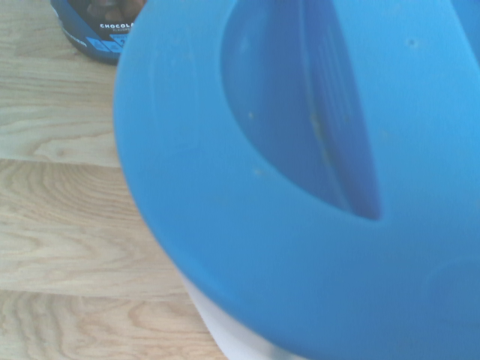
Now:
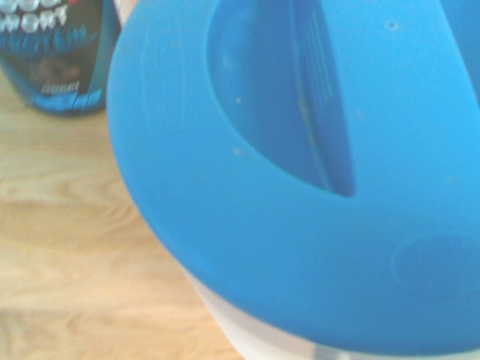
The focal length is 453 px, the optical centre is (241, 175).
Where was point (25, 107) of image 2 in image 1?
[76, 54]
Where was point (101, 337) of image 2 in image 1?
[171, 332]
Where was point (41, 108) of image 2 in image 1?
[95, 53]
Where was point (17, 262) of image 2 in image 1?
[68, 237]
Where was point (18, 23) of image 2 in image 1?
out of view
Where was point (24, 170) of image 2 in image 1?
[75, 127]
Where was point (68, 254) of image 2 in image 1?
[129, 229]
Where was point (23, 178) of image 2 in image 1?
[74, 136]
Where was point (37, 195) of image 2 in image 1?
[91, 157]
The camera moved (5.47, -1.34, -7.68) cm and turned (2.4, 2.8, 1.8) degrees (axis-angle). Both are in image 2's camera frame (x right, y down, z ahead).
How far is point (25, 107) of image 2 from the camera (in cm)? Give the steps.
Match in image 1: (76, 54)
Lens distortion: small
With the camera's turn undone = (76, 54) rotated by (-2.4, -2.8, -1.8) degrees = (49, 78)
Shift in y = 78 − 107 = -29 px
Pixels from centre = 78 − 175 = -97 px
Depth = (focal length × move down − pixels from centre × move ahead) ÷ shift = (453 × (-1.34) − (-97) × (-7.68)) ÷ (-29) = (-607.02 − 744.96) ÷ (-29) = -1351.98 ÷ (-29) = 46.6 cm
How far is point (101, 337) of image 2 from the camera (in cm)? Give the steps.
Match in image 1: (171, 332)
Lens distortion: small
With the camera's turn undone = (171, 332) rotated by (-2.4, -2.8, -1.8) degrees = (152, 358)
Shift in x = 152 − 101 = 51 px
Pixels from centre = 152 − 241 = -89 px
Depth = (focal length × move right − pixels from centre × move ahead) ÷ shift = (453 × 5.47 − (-89) × (-7.68)) ÷ 51 = (2477.91 − 683.52) ÷ 51 = 1794.39 ÷ 51 = 35.2 cm
